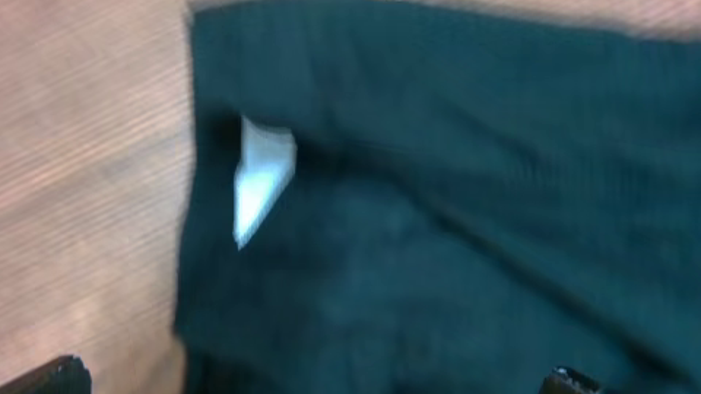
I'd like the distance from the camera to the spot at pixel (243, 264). 22.3 centimeters
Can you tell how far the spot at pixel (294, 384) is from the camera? 21.5 centimeters
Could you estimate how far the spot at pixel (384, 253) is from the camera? 23.2 centimeters
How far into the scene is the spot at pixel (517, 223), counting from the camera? 24.0 centimeters
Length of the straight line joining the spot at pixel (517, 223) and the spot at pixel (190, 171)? 16.3 centimeters
